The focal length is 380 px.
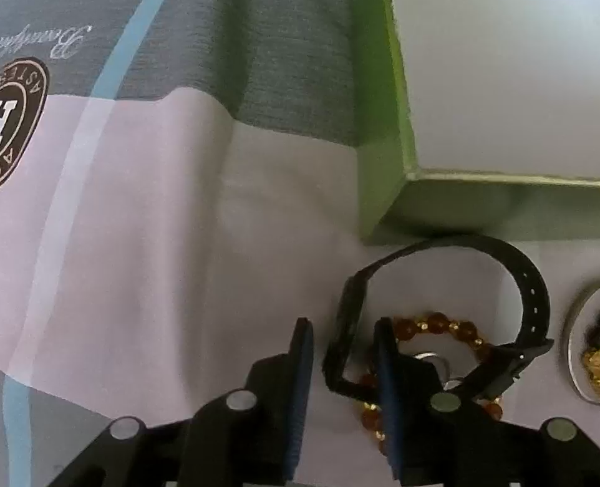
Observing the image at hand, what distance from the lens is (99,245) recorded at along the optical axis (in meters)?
0.140

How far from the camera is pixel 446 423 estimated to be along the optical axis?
0.070 metres

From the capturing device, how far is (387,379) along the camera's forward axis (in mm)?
92

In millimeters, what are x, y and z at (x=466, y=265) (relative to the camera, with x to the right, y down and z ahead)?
(62, 8, 134)

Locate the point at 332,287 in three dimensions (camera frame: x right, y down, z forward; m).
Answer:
(0.011, 0.016, 0.134)

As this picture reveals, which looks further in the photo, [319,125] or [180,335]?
[319,125]

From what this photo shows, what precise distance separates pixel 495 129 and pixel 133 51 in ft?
0.564

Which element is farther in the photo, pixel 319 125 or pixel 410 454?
pixel 319 125

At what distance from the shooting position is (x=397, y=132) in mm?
72

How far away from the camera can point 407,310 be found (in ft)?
0.434

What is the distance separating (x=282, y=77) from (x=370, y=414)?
13.6cm

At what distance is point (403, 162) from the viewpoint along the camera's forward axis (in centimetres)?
6.9

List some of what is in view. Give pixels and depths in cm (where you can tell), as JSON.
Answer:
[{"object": "silver bangle", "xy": [577, 328]}, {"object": "open green box", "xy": [531, 204], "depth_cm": 8.1}, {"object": "striped sheet", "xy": [106, 222], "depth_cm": 14.1}, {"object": "amber bead bracelet", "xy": [443, 325]}]

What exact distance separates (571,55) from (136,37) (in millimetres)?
229

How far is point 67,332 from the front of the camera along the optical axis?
13.3 cm

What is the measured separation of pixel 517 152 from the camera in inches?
5.58

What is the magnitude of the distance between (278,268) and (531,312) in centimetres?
9.2

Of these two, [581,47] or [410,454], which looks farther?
[581,47]
